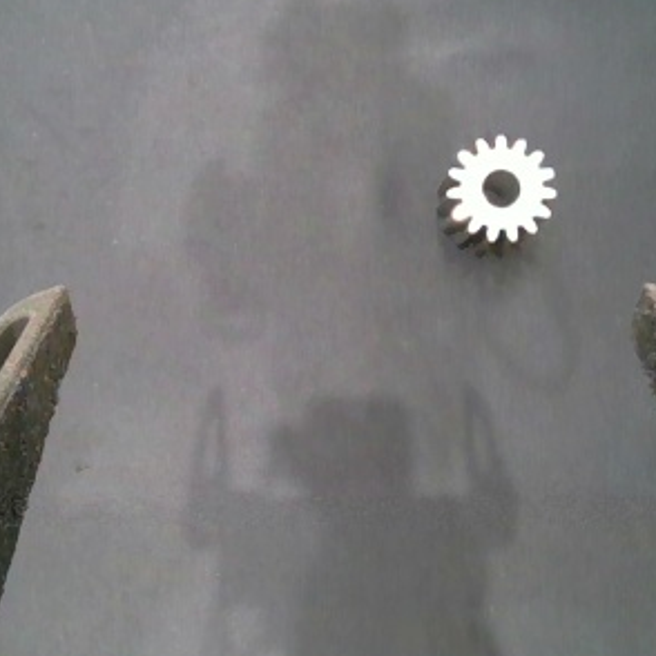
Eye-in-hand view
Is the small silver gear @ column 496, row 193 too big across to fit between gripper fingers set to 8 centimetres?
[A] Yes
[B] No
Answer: B
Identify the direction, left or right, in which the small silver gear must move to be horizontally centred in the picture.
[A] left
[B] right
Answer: A
